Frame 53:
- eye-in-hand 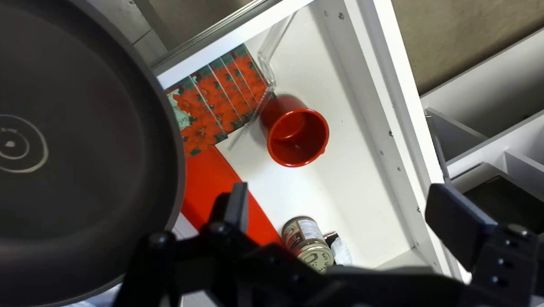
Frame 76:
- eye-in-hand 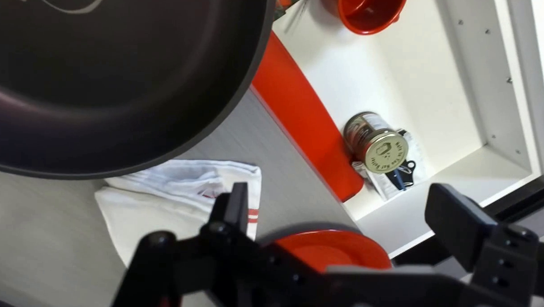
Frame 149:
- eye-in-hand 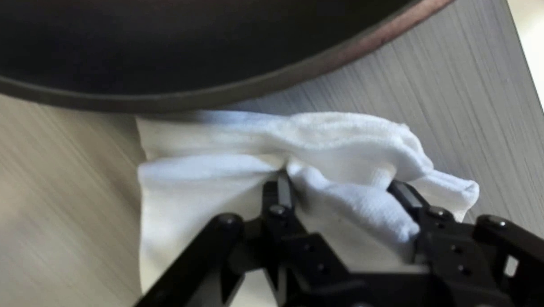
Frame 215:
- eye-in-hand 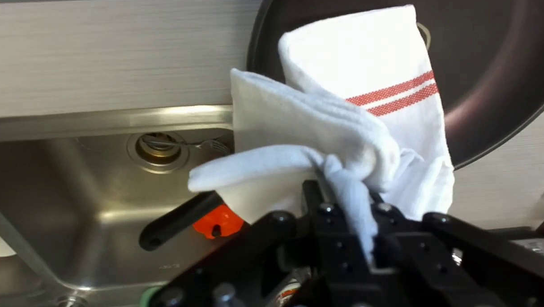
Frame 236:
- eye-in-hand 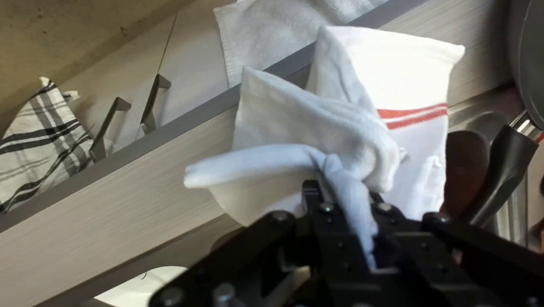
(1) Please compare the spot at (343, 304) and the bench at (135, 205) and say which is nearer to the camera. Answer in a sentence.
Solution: That's the spot at (343, 304).
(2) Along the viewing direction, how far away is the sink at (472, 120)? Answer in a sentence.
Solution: The sink at (472, 120) sits about 34.2 cm away.
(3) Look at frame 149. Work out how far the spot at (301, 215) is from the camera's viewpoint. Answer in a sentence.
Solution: That's 15.2 cm.
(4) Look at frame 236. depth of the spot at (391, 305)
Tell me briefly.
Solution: Around 8.5 cm.
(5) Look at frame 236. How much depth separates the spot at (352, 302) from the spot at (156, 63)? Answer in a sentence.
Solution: Depth difference is 60.3 cm.
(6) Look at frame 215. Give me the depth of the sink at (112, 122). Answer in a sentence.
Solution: I'd estimate 36.5 cm.
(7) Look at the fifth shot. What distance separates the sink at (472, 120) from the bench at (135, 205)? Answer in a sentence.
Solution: I'd say 36.6 cm.
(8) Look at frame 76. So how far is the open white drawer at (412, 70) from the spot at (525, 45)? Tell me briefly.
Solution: Close to 15.4 cm.
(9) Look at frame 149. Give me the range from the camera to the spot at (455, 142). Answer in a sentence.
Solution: I'd estimate 16.1 cm.
